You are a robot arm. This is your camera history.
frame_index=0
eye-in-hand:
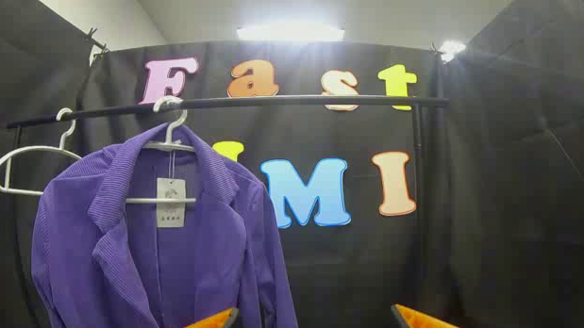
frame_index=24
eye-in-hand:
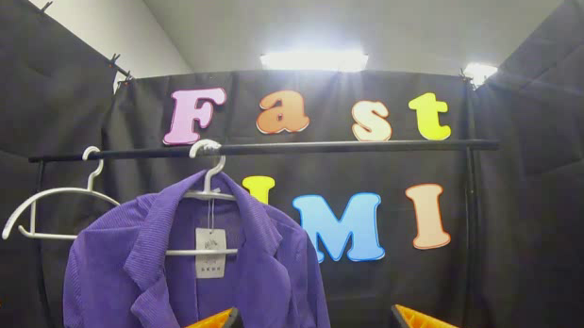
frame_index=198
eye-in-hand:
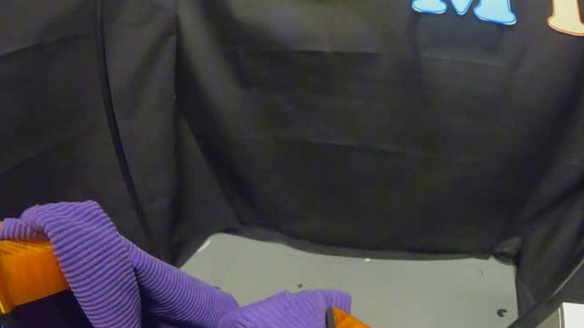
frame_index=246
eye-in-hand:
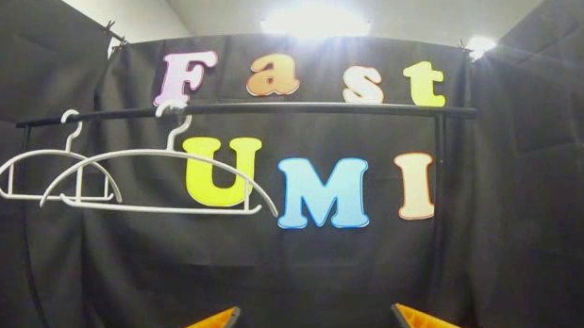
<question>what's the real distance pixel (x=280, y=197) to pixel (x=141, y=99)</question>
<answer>0.798 m</answer>
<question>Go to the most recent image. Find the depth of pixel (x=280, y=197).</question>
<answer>1.111 m</answer>
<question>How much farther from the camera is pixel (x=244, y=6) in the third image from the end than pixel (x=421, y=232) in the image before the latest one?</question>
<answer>1.114 m</answer>
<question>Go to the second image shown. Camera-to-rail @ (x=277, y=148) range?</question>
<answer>0.445 m</answer>
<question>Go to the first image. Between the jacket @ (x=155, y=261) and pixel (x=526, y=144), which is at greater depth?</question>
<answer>Pixel (x=526, y=144)</answer>
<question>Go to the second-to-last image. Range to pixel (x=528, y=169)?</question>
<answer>0.825 m</answer>
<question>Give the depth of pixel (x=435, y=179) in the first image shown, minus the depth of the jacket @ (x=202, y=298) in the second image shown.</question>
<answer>0.684 m</answer>
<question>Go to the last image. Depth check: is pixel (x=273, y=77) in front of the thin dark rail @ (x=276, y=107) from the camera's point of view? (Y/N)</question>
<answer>N</answer>
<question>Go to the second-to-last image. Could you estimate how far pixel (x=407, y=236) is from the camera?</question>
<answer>1.113 m</answer>
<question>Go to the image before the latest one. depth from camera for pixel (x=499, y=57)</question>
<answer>0.707 m</answer>
